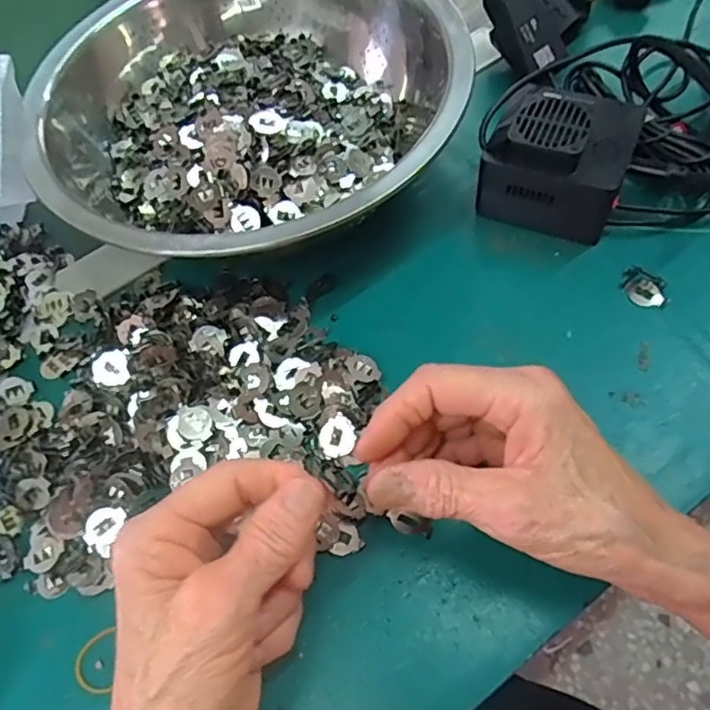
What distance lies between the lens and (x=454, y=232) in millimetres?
375

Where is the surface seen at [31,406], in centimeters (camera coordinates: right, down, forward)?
(-18.0, 2.9, 33.4)

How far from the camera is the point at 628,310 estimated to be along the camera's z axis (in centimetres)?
33.1

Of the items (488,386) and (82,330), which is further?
(82,330)

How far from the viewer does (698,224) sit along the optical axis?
0.352 metres

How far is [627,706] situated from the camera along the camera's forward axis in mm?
868

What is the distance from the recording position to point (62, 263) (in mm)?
398

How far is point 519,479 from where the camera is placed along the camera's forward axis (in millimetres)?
223

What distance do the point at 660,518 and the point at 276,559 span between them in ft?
0.464

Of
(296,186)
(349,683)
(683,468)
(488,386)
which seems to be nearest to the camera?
(488,386)

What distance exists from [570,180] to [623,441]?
0.141 meters

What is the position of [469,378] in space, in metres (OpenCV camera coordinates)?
(0.044, 0.009, 0.231)

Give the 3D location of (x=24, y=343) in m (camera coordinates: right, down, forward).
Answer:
(-0.198, -0.007, 0.359)

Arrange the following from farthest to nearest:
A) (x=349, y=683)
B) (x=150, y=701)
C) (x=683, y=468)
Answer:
(x=683, y=468)
(x=349, y=683)
(x=150, y=701)

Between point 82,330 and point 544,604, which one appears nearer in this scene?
point 544,604

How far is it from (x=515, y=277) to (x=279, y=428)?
162mm

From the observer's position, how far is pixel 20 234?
1.336ft

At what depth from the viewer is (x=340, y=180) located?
351mm

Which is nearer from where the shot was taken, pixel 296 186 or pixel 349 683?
pixel 349 683

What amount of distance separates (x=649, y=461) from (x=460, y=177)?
8.97 inches

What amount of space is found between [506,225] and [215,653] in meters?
0.282

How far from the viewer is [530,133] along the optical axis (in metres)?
0.325

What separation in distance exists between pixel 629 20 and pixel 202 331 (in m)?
0.407
